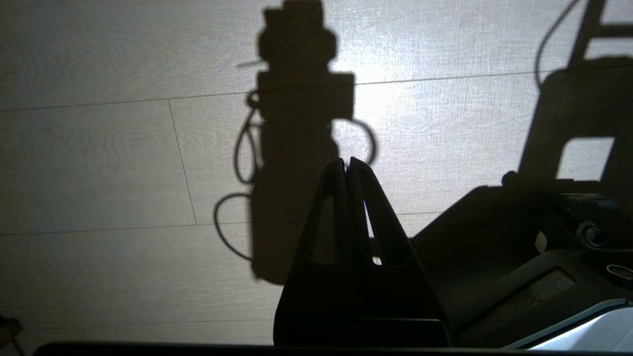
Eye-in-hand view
The depth at pixel x=591, y=291 is 26 cm.
Relative to the camera, pixel x=482, y=202 sits at a depth of 48 cm.
The depth of pixel x=87, y=316 is 59 cm.
